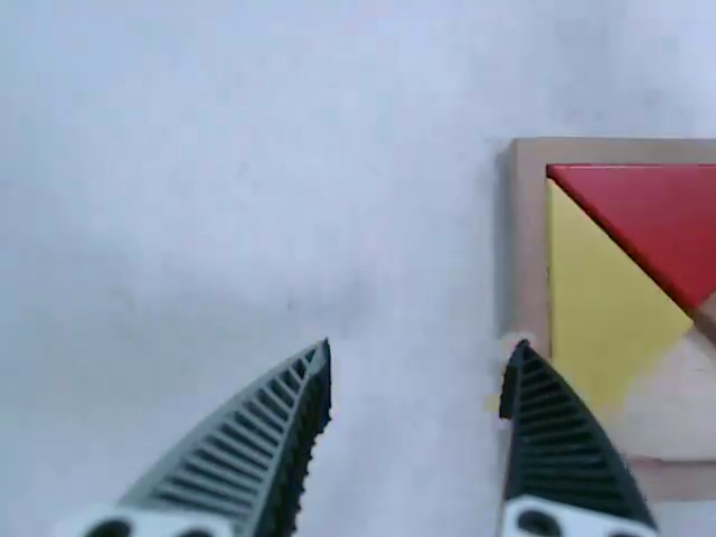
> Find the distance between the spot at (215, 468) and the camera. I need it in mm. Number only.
91
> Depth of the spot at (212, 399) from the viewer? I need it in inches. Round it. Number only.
6
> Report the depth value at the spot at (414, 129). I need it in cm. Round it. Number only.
17
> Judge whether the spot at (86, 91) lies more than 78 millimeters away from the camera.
yes
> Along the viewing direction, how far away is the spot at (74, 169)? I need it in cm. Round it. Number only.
16
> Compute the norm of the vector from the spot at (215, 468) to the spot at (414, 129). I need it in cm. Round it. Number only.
12
